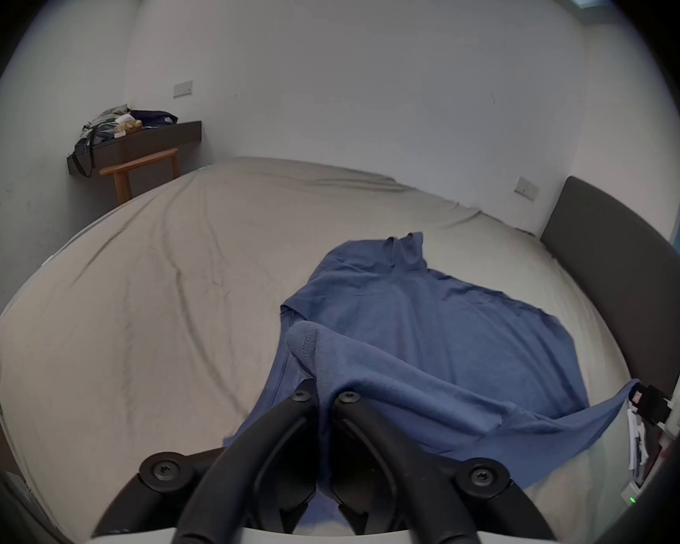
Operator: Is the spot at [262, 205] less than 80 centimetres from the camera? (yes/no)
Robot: Yes
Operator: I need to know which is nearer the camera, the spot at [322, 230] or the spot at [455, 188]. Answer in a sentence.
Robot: The spot at [322, 230] is closest.
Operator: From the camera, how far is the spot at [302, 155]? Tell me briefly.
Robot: Depth: 111.1 centimetres.
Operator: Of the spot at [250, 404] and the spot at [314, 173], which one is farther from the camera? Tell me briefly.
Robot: Looks like the spot at [314, 173].
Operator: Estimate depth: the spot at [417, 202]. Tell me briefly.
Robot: Depth: 82.8 centimetres.
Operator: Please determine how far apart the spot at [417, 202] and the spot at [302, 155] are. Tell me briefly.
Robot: Looks like 68.7 centimetres.
